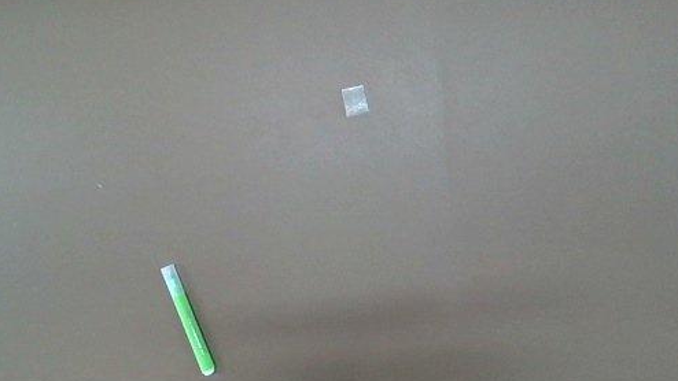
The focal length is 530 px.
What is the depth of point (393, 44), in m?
0.550
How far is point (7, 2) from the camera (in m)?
0.583
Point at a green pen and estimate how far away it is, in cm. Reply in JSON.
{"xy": [170, 277], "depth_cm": 59.5}
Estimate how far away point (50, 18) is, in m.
0.581
